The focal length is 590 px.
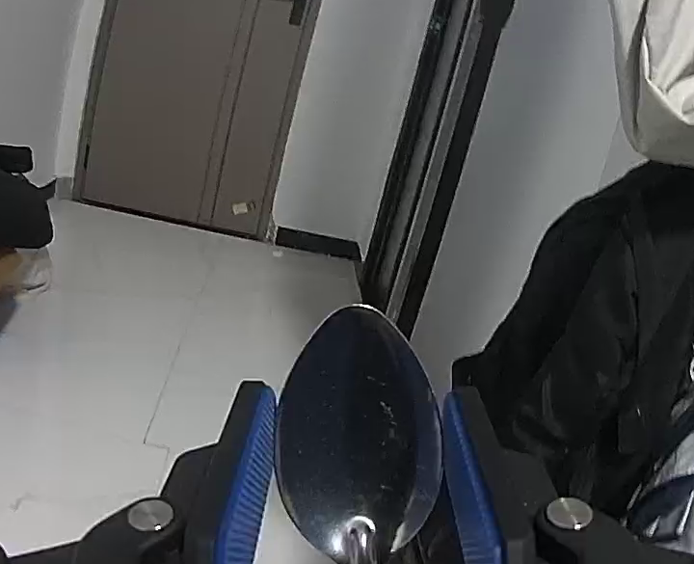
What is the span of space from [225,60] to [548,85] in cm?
137.5

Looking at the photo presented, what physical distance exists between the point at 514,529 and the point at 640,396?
28.2cm

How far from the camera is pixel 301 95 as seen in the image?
1.866 metres

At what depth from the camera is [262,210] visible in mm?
1997

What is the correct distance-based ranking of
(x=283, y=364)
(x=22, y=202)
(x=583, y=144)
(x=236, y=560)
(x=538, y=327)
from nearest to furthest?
1. (x=236, y=560)
2. (x=538, y=327)
3. (x=583, y=144)
4. (x=22, y=202)
5. (x=283, y=364)

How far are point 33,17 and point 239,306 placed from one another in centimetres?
97.7

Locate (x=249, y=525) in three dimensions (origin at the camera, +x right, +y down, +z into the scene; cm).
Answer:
(-1.6, 3.9, 9.0)

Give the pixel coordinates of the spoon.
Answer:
[360, 440]

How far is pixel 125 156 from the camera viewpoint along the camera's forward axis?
1886 mm

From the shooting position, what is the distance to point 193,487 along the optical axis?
3.44 inches

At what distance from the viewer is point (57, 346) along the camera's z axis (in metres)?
1.060

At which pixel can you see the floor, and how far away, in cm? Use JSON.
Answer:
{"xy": [124, 333], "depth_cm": 119.1}

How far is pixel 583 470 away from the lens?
0.335 m

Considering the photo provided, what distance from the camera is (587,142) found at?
585mm

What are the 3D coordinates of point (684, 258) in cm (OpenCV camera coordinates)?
(20.1, -1.2, 31.4)

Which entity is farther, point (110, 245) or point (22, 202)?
point (110, 245)

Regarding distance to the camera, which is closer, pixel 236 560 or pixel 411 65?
pixel 236 560

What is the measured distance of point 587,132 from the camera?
1.931ft

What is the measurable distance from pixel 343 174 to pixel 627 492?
5.620 feet
